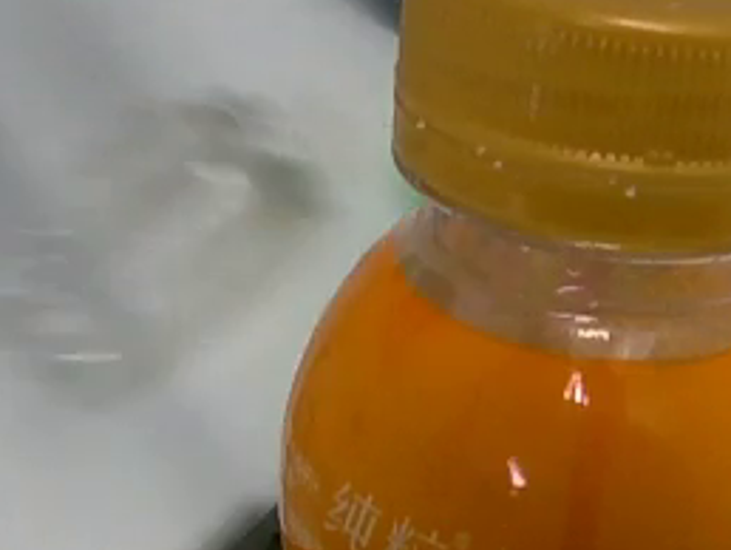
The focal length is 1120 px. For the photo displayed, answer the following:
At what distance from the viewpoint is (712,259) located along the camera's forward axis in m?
0.093

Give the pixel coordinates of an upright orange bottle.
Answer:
(570, 514)

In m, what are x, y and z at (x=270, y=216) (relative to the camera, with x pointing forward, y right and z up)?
(0.477, -0.037, 0.023)

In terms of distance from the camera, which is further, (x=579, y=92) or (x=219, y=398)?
(x=219, y=398)

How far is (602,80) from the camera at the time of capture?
8.5cm

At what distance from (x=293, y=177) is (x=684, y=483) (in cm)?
39.7

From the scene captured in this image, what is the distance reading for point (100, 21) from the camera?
0.544 m

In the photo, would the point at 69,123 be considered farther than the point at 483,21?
Yes

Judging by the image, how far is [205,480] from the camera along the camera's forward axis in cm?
43.7

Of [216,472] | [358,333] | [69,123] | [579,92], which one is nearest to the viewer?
[579,92]

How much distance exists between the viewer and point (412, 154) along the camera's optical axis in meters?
0.100

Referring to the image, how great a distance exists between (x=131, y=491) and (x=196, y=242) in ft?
0.344

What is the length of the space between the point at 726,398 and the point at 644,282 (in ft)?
0.042

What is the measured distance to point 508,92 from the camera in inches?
3.52

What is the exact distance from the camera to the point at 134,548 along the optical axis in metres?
0.435

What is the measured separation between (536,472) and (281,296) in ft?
1.214

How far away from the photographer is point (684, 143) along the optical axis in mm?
85

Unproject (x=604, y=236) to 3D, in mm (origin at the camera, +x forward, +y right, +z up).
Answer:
(90, 19, 3)
